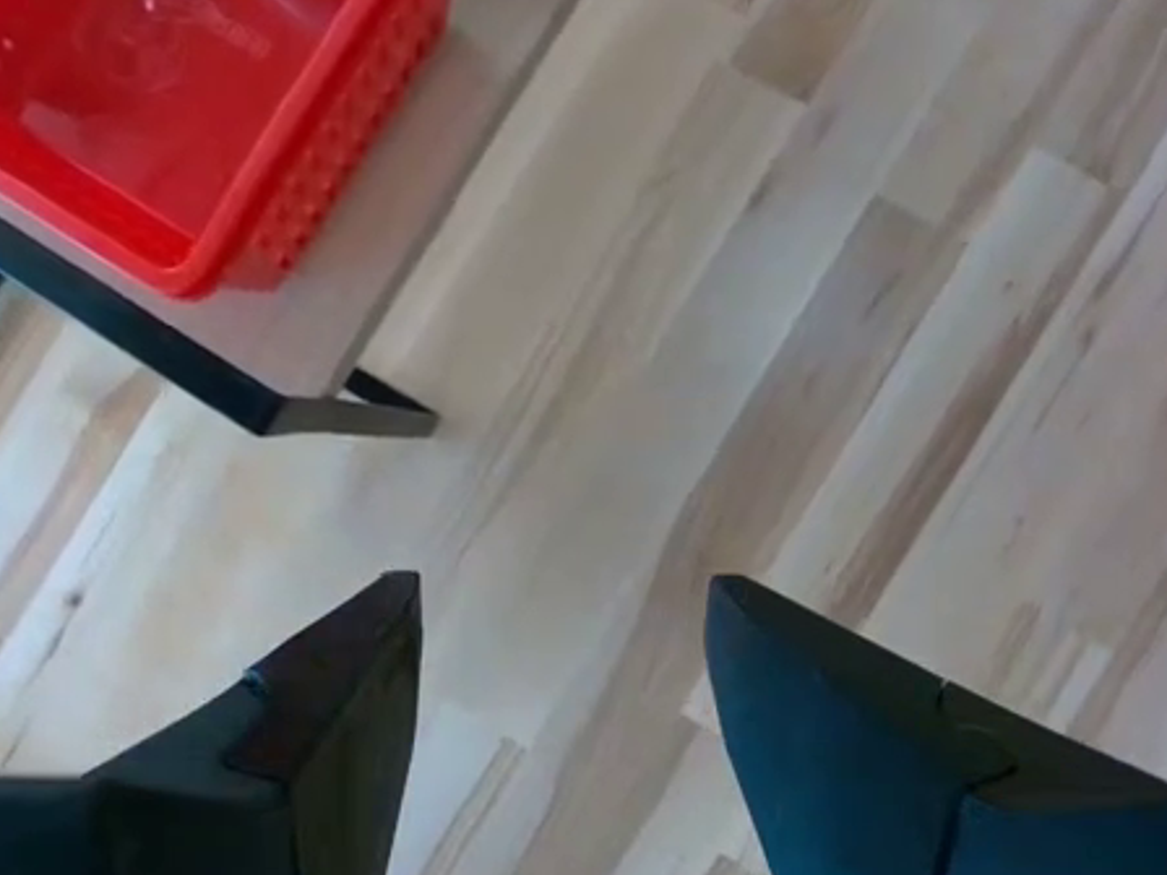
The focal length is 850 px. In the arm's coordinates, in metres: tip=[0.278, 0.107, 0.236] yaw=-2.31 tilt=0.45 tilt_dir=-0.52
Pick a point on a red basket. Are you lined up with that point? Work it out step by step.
Red basket: at (165, 118)
Where the gripper would land: (592, 567)
Offset right in the image ≈ -0.114 m
Offset up in the image ≈ 0.127 m
Image right, in the arm's axes = (cos(yaw), sin(yaw)) = (cos(-2.31), sin(-2.31)) = (-0.674, -0.739)
Image up, in the arm's axes = (-sin(yaw), cos(yaw)) = (0.739, -0.674)
Move = offset right × image right + offset up × image up = -0.114 × (-0.674, -0.739) + 0.127 × (0.739, -0.674) = (0.171, -0.001) m
New position = tip + move = (0.278, 0.107) + (0.171, -0.001) = (0.449, 0.106) m
Distance to move = √(0.171² + (-0.001)²) = 0.171 m
Lined up (within 0.02 m)? 0.171 ≥ 0.02, so no
